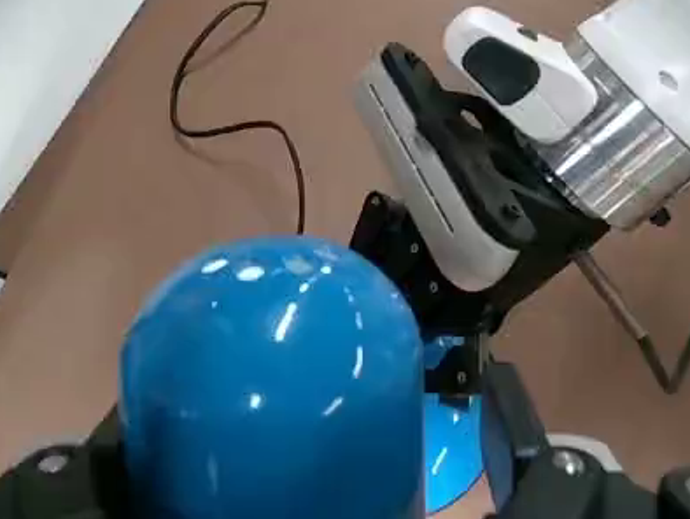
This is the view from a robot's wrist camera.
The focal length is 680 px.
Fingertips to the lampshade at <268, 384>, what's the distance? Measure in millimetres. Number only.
54
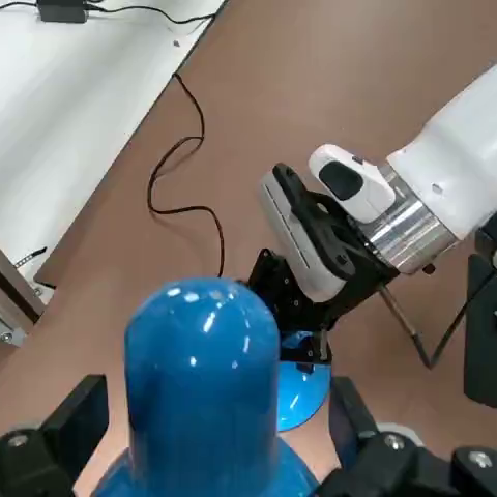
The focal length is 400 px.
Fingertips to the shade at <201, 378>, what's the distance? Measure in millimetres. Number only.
40
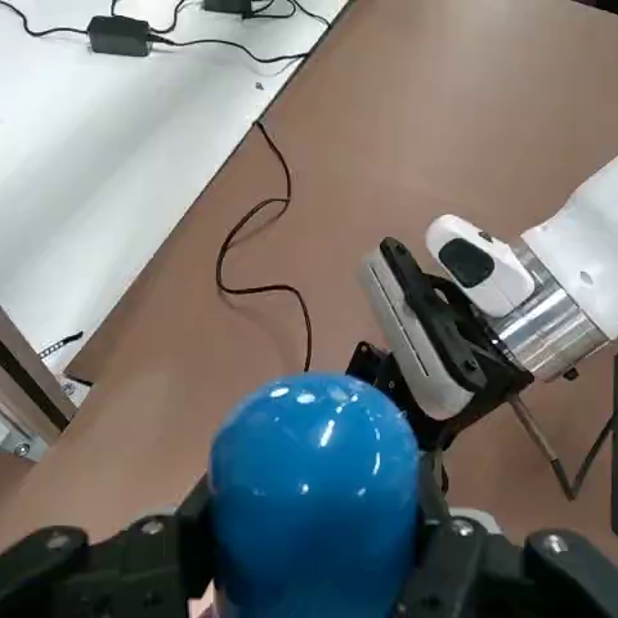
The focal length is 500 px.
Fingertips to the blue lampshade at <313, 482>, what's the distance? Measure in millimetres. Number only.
50
